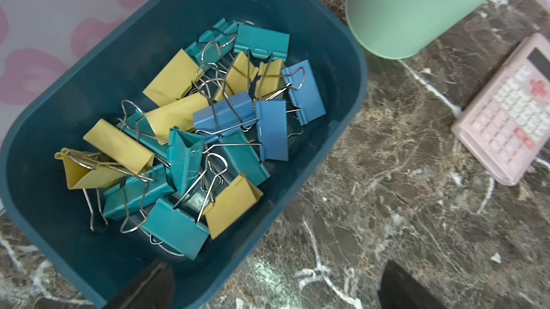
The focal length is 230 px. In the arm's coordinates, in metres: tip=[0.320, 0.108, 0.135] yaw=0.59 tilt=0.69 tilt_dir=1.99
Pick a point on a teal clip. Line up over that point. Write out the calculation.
Teal clip: pixel (159, 189)
Where the gripper would land: (262, 244)
Gap right in the picture ≈ -0.083 m
Gap up in the picture ≈ 0.035 m
Picture right, in the arm's axes = (cos(yaw), sin(yaw)) = (cos(0.59), sin(0.59)) = (0.831, 0.556)
Picture up, in the arm's axes = (-sin(yaw), cos(yaw)) = (-0.556, 0.831)
Move = gap right * picture right + gap up * picture up = -0.083 * (0.831, 0.556) + 0.035 * (-0.556, 0.831) = (-0.088, -0.017) m
New position = tip + move = (0.320, 0.108) + (-0.088, -0.017) = (0.232, 0.091) m
Distance to move = sqrt((-0.088)^2 + (-0.017)^2) = 0.090 m
Already lined up (within 0.02 m)? 0.090 >= 0.02, so no
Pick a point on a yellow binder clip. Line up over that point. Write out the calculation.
Yellow binder clip: pixel (168, 87)
Where the gripper would land: (262, 244)
Gap right in the picture ≈ -0.082 m
Gap up in the picture ≈ 0.119 m
Picture right, in the arm's axes = (cos(yaw), sin(yaw)) = (cos(0.59), sin(0.59)) = (0.831, 0.556)
Picture up, in the arm's axes = (-sin(yaw), cos(yaw)) = (-0.556, 0.831)
Move = gap right * picture right + gap up * picture up = -0.082 * (0.831, 0.556) + 0.119 * (-0.556, 0.831) = (-0.134, 0.053) m
New position = tip + move = (0.320, 0.108) + (-0.134, 0.053) = (0.186, 0.161) m
Distance to move = sqrt((-0.134)^2 + 0.053^2) = 0.144 m
Already lined up (within 0.02 m)? 0.144 >= 0.02, so no
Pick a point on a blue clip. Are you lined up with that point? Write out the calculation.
Blue clip: pixel (264, 42)
Where the gripper would land: (262, 244)
Gap right in the picture ≈ 0.004 m
Gap up in the picture ≈ 0.167 m
Picture right, in the arm's axes = (cos(yaw), sin(yaw)) = (cos(0.59), sin(0.59)) = (0.831, 0.556)
Picture up, in the arm's axes = (-sin(yaw), cos(yaw)) = (-0.556, 0.831)
Move = gap right * picture right + gap up * picture up = 0.004 * (0.831, 0.556) + 0.167 * (-0.556, 0.831) = (-0.090, 0.141) m
New position = tip + move = (0.320, 0.108) + (-0.090, 0.141) = (0.230, 0.249) m
Distance to move = sqrt((-0.090)^2 + 0.141^2) = 0.167 m
Lined up (within 0.02 m)? 0.167 >= 0.02, so no
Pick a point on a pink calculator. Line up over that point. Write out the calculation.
Pink calculator: pixel (507, 123)
Where the gripper would land: (262, 244)
Gap right in the picture ≈ 0.260 m
Gap up in the picture ≈ 0.098 m
Picture right, in the arm's axes = (cos(yaw), sin(yaw)) = (cos(0.59), sin(0.59)) = (0.831, 0.556)
Picture up, in the arm's axes = (-sin(yaw), cos(yaw)) = (-0.556, 0.831)
Move = gap right * picture right + gap up * picture up = 0.260 * (0.831, 0.556) + 0.098 * (-0.556, 0.831) = (0.162, 0.226) m
New position = tip + move = (0.320, 0.108) + (0.162, 0.226) = (0.482, 0.334) m
Distance to move = sqrt(0.162^2 + 0.226^2) = 0.278 m
Already lined up (within 0.02 m)? 0.278 >= 0.02, so no
